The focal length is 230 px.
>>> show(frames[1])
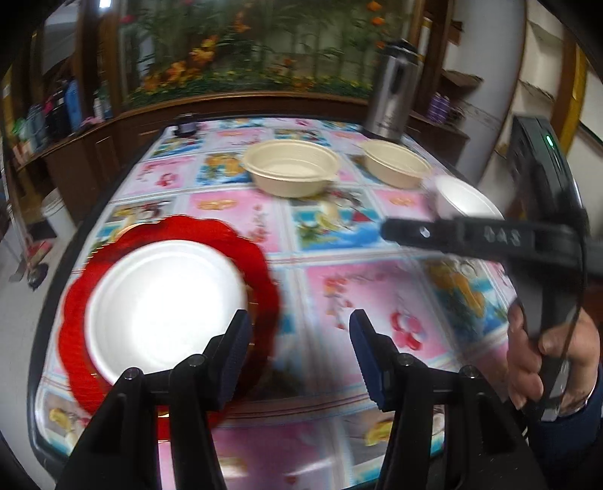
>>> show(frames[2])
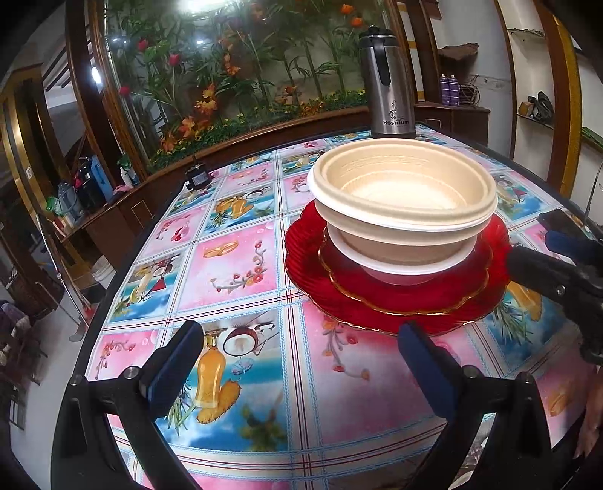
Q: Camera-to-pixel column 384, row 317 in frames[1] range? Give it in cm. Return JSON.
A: {"estimate_cm": 21.0}
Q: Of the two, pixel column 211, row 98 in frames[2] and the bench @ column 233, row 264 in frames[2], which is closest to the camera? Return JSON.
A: {"estimate": "bench @ column 233, row 264 in frames[2]"}
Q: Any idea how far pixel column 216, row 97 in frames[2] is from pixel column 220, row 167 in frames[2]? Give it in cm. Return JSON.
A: {"estimate_cm": 76.7}
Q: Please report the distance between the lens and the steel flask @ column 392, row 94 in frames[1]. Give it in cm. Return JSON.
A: {"estimate_cm": 46.4}
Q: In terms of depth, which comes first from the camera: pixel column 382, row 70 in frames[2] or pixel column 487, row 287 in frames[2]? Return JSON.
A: {"estimate": "pixel column 487, row 287 in frames[2]"}
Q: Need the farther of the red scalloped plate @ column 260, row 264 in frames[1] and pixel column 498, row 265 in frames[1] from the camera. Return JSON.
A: {"estimate": "pixel column 498, row 265 in frames[1]"}
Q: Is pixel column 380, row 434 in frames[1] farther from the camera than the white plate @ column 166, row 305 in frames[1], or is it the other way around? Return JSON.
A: {"estimate": "white plate @ column 166, row 305 in frames[1]"}
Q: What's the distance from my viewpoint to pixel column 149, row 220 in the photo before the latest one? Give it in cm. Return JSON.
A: {"estimate_cm": 26.9}
